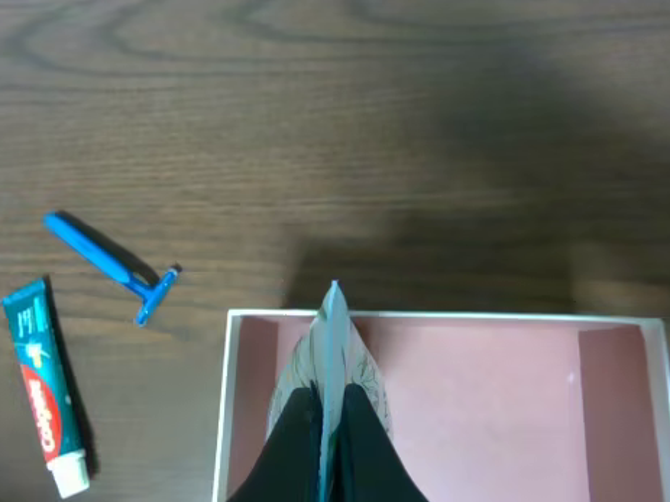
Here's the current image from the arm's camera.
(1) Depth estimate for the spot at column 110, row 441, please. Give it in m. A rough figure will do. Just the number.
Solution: 0.31
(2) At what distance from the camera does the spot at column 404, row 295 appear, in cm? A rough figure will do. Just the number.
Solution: 30
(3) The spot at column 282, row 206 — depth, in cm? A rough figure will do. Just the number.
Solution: 33
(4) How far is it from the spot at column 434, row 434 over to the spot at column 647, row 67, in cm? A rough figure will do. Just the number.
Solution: 28
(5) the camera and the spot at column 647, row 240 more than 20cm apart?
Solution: Yes
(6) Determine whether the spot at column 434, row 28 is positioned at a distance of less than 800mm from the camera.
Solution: Yes
